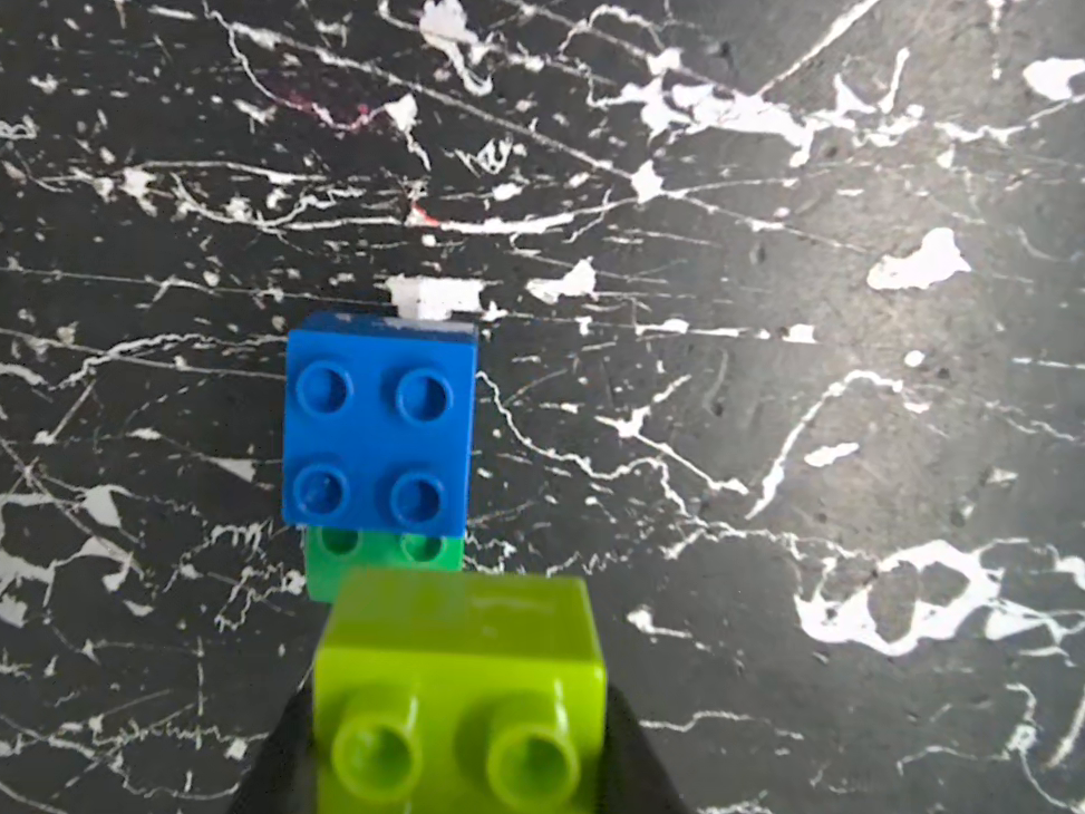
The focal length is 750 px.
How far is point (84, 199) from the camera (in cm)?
16.0
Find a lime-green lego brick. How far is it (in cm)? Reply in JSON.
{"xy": [456, 671], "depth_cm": 8.0}
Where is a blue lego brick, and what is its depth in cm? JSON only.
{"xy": [383, 374], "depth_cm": 12.3}
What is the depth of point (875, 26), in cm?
14.8
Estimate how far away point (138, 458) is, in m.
0.17
